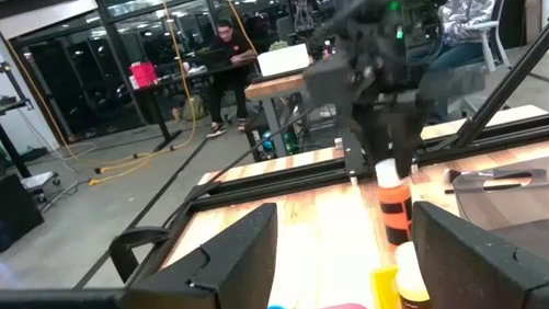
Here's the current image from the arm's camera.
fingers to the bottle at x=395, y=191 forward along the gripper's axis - 0.229 meters.
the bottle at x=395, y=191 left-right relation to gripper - Right.
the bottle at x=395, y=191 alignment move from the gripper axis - Right: 0.067 meters, down: 0.098 meters.
